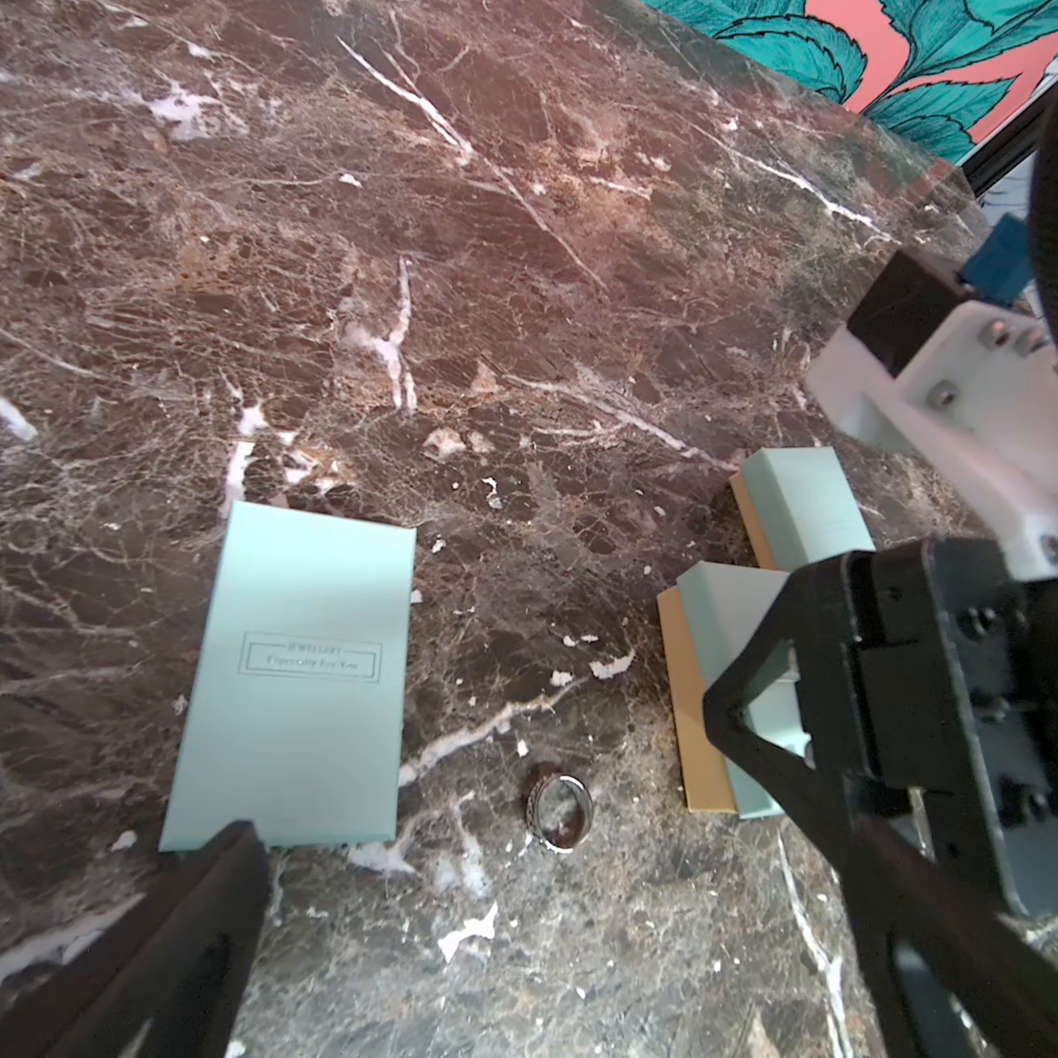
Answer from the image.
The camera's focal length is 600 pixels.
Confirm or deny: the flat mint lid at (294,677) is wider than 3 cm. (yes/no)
Yes.
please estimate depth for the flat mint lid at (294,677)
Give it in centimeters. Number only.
15.3
